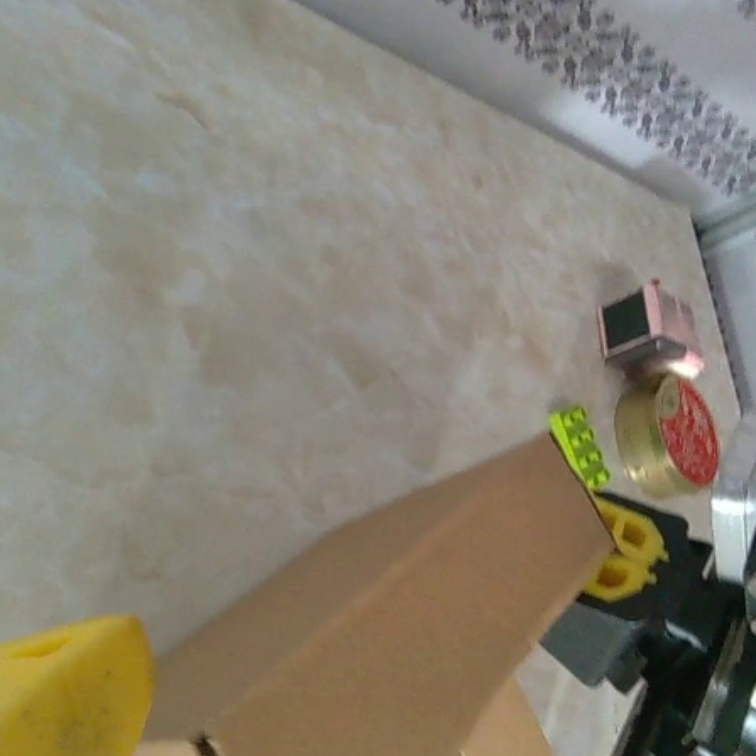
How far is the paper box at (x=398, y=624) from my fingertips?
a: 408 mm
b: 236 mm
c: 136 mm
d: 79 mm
d
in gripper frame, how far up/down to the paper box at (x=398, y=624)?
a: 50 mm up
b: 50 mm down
b
